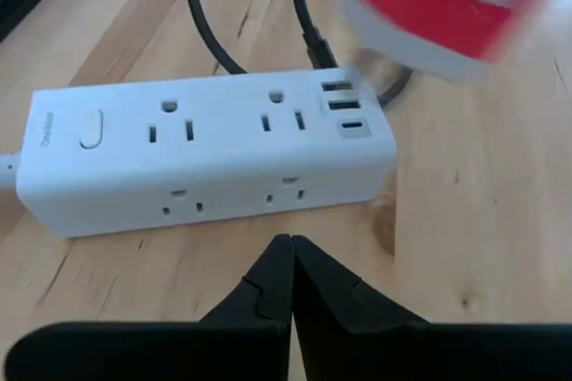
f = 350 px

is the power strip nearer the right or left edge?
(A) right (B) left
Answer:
(B) left
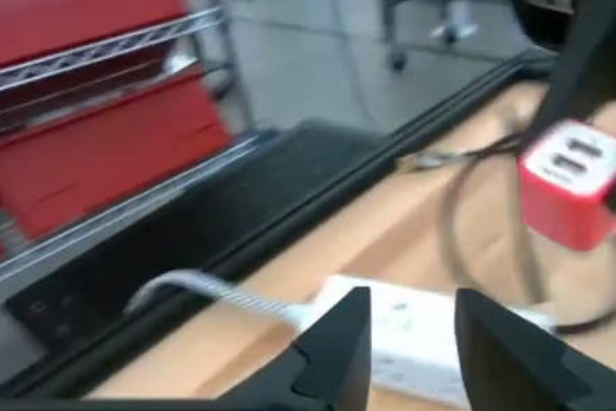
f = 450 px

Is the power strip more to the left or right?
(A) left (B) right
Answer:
(B) right
